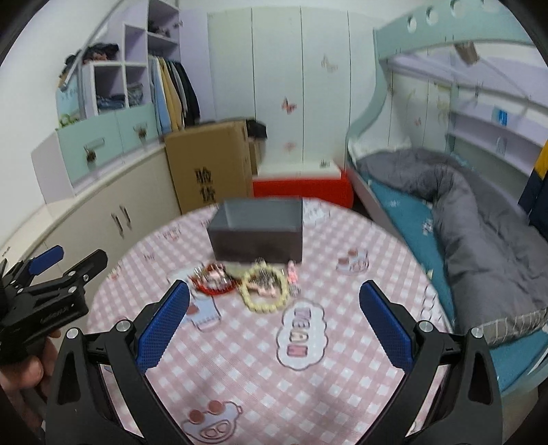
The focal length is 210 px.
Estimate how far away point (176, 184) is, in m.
1.189
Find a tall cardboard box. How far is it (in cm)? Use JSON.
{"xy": [210, 163], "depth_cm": 111.0}
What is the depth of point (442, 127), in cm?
142.2
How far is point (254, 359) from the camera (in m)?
0.199
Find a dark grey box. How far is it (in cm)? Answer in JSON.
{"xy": [246, 230], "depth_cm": 29.7}
